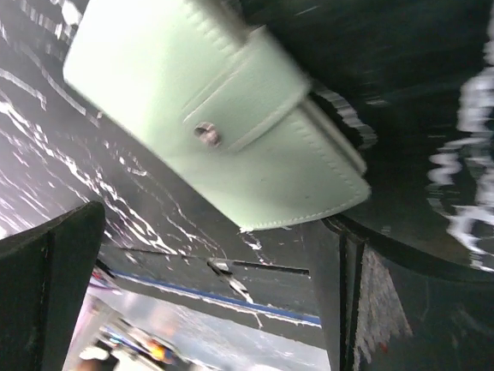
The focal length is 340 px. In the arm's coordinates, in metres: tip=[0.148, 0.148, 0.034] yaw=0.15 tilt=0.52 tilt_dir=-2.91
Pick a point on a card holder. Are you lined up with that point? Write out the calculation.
Card holder: at (201, 87)
Where the gripper would land: (205, 202)
Gap right in the image ≈ -0.001 m
Gap up in the image ≈ 0.063 m
Image right, in the arm's axes = (cos(yaw), sin(yaw)) = (cos(0.15), sin(0.15)) = (0.989, 0.149)
Image up, in the arm's axes = (-sin(yaw), cos(yaw)) = (-0.149, 0.989)
Move = gap right × image right + gap up × image up = -0.001 × (0.989, 0.149) + 0.063 × (-0.149, 0.989) = (-0.010, 0.062) m
New position = tip + move = (0.148, 0.148) + (-0.010, 0.062) = (0.138, 0.210) m
Distance to move = √((-0.010)² + 0.062²) = 0.063 m
Lined up (within 0.02 m)? 0.063 ≥ 0.02, so no
